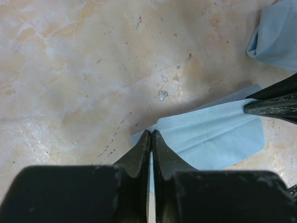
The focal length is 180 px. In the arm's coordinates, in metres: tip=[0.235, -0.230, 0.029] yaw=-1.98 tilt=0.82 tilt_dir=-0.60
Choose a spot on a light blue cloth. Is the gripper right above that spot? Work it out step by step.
Light blue cloth: pixel (218, 137)
Going straight down, the gripper lands at: (148, 131)
Gap right in the picture: about 0.072 m
Gap up in the picture: about -0.009 m
Picture right, in the arm's axes = (cos(yaw), sin(yaw)) = (cos(-1.98), sin(-1.98)) = (-0.398, -0.917)
Picture up, in the arm's axes = (-sin(yaw), cos(yaw)) = (0.917, -0.398)
Move = gap right * picture right + gap up * picture up = 0.072 * (-0.398, -0.917) + (-0.009) * (0.917, -0.398) = (-0.037, -0.062) m
New position = tip + move = (0.235, -0.230) + (-0.037, -0.062) = (0.198, -0.292) m
Distance to move = sqrt((-0.037)^2 + (-0.062)^2) = 0.072 m
Lined up (within 0.02 m)? 0.072 >= 0.02, so no
